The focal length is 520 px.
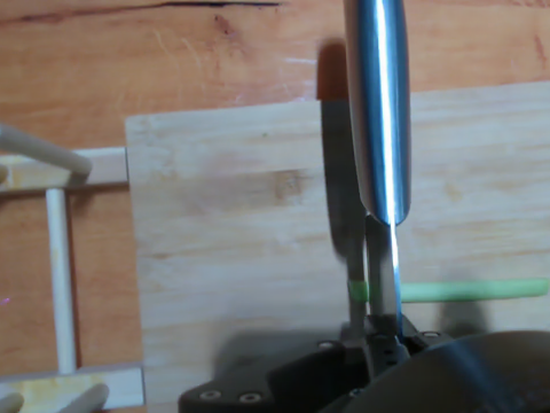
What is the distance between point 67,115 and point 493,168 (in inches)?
9.26

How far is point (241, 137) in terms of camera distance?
10.85 inches

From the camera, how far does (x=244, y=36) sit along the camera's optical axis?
29.7 centimetres

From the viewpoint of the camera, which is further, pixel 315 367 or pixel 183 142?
pixel 183 142

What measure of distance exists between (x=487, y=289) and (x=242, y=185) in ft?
0.462

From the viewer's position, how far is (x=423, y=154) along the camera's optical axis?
0.904 ft

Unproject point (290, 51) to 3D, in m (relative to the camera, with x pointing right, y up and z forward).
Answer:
(0.009, 0.089, 0.297)

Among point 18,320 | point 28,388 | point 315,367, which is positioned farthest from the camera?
point 18,320

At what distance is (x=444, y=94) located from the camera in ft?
0.913

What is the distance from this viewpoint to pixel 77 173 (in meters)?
0.271

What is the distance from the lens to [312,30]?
11.72 inches

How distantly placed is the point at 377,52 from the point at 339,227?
0.398 feet

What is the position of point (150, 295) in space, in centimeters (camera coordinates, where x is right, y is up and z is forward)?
(-6.4, -4.6, 27.0)

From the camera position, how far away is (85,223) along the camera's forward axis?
0.946 feet

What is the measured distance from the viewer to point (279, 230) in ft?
0.894

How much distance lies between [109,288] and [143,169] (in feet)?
0.224

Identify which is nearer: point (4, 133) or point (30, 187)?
point (4, 133)
